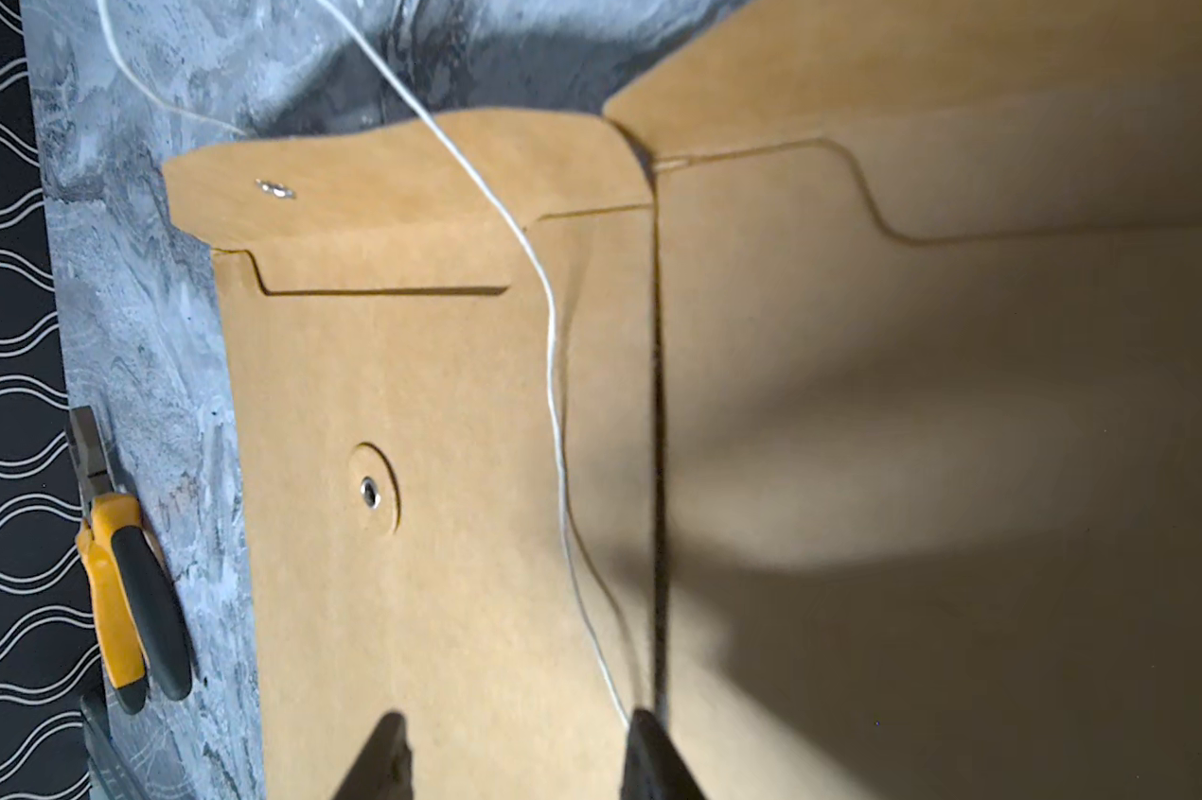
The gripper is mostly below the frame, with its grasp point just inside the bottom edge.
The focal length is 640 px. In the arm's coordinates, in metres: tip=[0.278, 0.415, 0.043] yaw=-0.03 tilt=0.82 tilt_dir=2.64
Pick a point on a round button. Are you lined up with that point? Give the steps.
Round button: pixel (372, 490)
Where the gripper would land if it went straight down: (643, 664)
Error right in the picture ≈ -0.086 m
Error up in the picture ≈ 0.014 m
Picture right, in the arm's axes = (cos(yaw), sin(yaw)) = (cos(-0.03), sin(-0.03)) = (1.000, -0.030)
Picture up, in the arm's axes = (-sin(yaw), cos(yaw)) = (0.030, 1.000)
Move = error right × picture right + error up × picture up = -0.086 × (1.000, -0.030) + 0.014 × (0.030, 1.000) = (-0.086, 0.017) m
Goal = tip + move = (0.278, 0.415) + (-0.086, 0.017) = (0.192, 0.432) m
Length of the move = √((-0.086)² + 0.017²) = 0.088 m
Lined up (within 0.02 m)? 0.088 ≥ 0.02, so no
